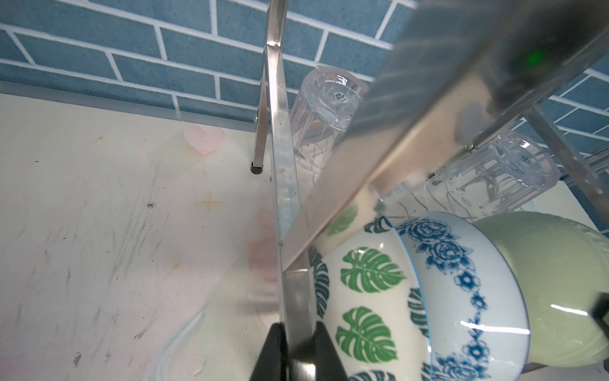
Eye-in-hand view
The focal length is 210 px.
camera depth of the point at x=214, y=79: 29.2 centimeters
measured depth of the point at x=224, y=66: 27.8 centimeters
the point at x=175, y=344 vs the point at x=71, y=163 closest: the point at x=175, y=344
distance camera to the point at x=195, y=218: 24.5 centimeters
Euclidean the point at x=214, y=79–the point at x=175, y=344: 29.5 centimeters
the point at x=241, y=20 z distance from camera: 23.7 centimeters
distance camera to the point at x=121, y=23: 23.3 centimeters
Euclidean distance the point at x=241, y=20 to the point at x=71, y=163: 24.0 centimeters
